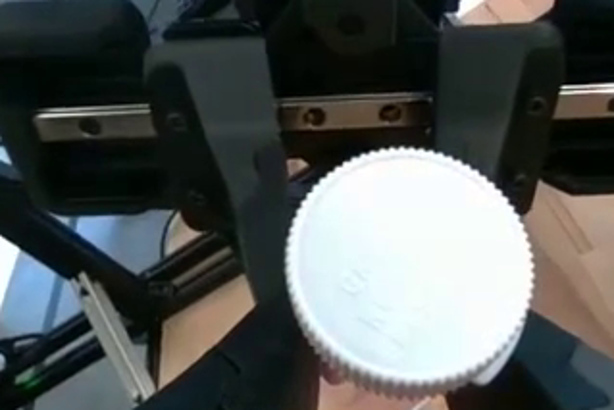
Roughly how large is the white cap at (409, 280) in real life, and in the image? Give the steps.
Real span ~ 2.8 cm
Edge pixels: (409, 149), (409, 397)
Apparent span = 397 - 149 = 248 px
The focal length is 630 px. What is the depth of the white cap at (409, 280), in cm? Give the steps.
Distance = focal length * real span / apparent span = 630 * 2.8 / 248 = 7.1 cm
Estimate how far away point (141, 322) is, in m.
0.669
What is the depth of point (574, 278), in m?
0.431
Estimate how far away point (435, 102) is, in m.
0.131
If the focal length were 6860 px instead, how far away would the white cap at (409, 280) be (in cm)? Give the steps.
Distance = focal length * real span / apparent span = 6860 * 2.8 / 248 = 77.5 cm
